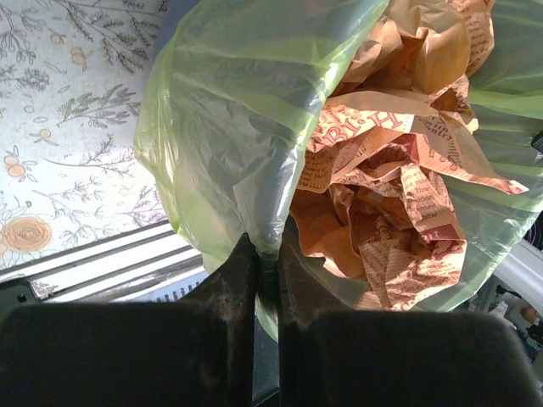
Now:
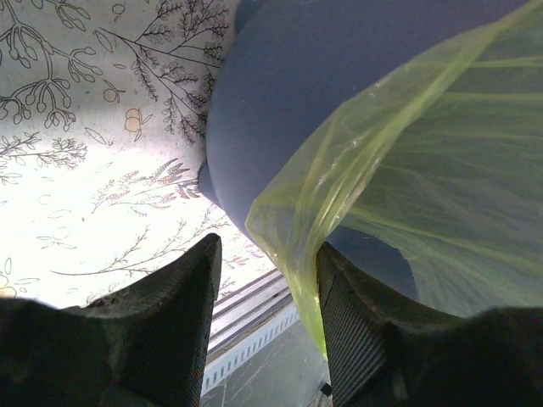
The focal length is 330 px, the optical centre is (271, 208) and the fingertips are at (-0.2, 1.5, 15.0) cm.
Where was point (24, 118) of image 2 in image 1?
[3, 56]
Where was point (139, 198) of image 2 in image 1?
[98, 113]
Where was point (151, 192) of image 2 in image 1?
[106, 110]
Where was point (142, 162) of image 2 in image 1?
[93, 86]
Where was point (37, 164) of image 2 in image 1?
[18, 85]
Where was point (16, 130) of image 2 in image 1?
[0, 63]
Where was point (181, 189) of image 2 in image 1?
[132, 109]
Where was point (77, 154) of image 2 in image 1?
[43, 80]
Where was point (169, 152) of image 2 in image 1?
[113, 79]
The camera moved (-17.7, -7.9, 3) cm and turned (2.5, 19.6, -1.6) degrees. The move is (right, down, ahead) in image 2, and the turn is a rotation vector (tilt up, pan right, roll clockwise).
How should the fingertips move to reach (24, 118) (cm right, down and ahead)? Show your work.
Match in image 1: (3, 56)
Lens distortion: small
Corrected for the turn = (3, 56) rotated by (-2.5, -19.6, 1.6) degrees = (-250, -7)
Shift in x = -250 - 24 = -274 px
Pixels from centre = -250 - 271 = -521 px
Depth = (focal length · move right - pixels from centre · move ahead) / shift = (330 · (-17.7) - (-521) · 3) / (-274) = (-5841 - (-1563)) / (-274) = -4278 / (-274) = 15.6 cm
Right of the camera ≈ -11.9 cm
Down from the camera ≈ -4.4 cm
Offset = (right, down, depth) - fingertips = (-11.9, -4.4, 15.6) - (-0.2, 1.5, 15.0) = (-11.7, -5.9, 0.6) cm
Between the fingers? no
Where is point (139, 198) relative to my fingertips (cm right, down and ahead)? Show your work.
Match in image 1: (98, 113)
Lens distortion: small
Corrected for the turn = (98, 113) rotated by (-2.5, -19.6, 1.6) degrees = (-78, 95)
Shift in x = -78 - 139 = -217 px
Pixels from centre = -78 - 271 = -349 px
Depth = (focal length · move right - pixels from centre · move ahead) / shift = (330 · (-17.7) - (-349) · 3) / (-217) = (-5841 - (-1047)) / (-217) = -4794 / (-217) = 22.1 cm
Right of the camera = (x - centre x) · depth / focal length = (139 - 271) · 22.1 / 330 = -8.8 cm
Down from the camera = (y - centre y) · depth / focal length = (198 - 208) · 22.1 / 330 = -0.7 cm
Offset = (right, down, depth) - fingertips = (-8.8, -0.7, 22.1) - (-0.2, 1.5, 15.0) = (-8.6, -2.2, 7.1) cm
Between the fingers? no
